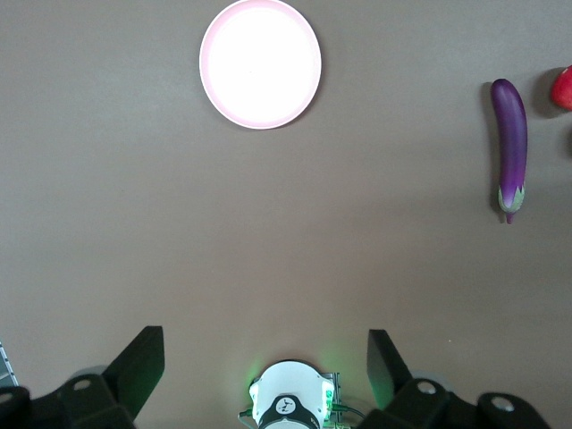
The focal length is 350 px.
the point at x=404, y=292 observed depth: 69 cm
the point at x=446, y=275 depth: 68 cm
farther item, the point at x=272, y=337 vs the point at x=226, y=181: the point at x=272, y=337
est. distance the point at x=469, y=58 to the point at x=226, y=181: 46 cm
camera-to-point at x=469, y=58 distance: 56 cm
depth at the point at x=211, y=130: 62 cm
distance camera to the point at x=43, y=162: 65 cm
